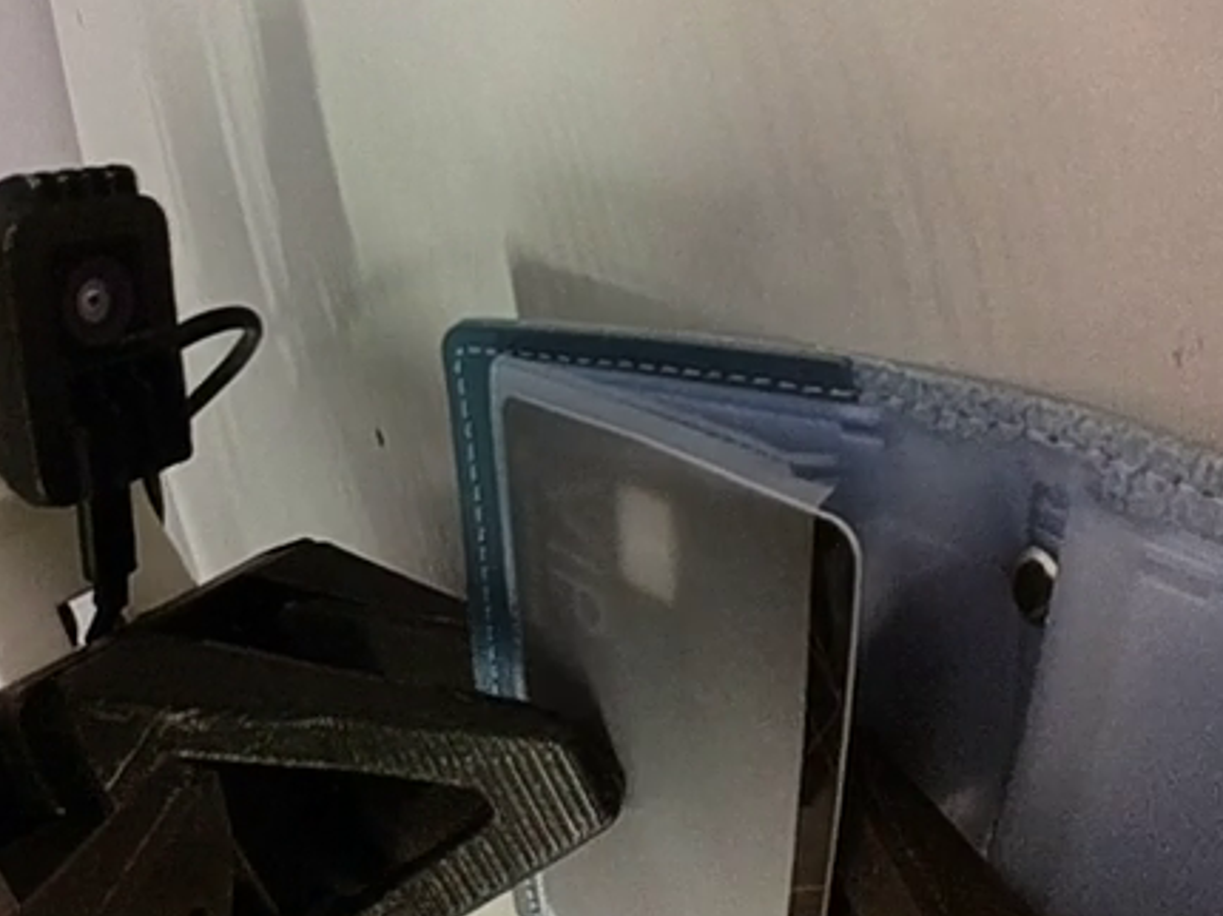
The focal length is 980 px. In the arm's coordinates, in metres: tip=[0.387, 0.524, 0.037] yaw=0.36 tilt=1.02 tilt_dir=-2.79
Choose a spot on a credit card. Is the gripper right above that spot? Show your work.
Credit card: pixel (706, 689)
Spot straight below the gripper: (759, 667)
Offset right in the image ≈ 0.006 m (measured in the arm's xy plane; from this camera angle, the point appears left of the landing spot)
Offset up in the image ≈ 0.011 m (measured in the arm's xy plane; from this camera angle, the point appears below the landing spot)
Image right, in the arm's axes = (cos(yaw), sin(yaw)) = (cos(0.36), sin(0.36)) = (0.936, 0.352)
Image up, in the arm's axes = (-sin(yaw), cos(yaw)) = (-0.352, 0.936)
Move = offset right × image right + offset up × image up = 0.006 × (0.936, 0.352) + 0.011 × (-0.352, 0.936) = (0.002, 0.012) m
New position = tip + move = (0.387, 0.524) + (0.002, 0.012) = (0.389, 0.536) m
Distance to move = √(0.002² + 0.012²) = 0.012 m
Lined up (within 0.02 m)? 0.012 < 0.02, so yes
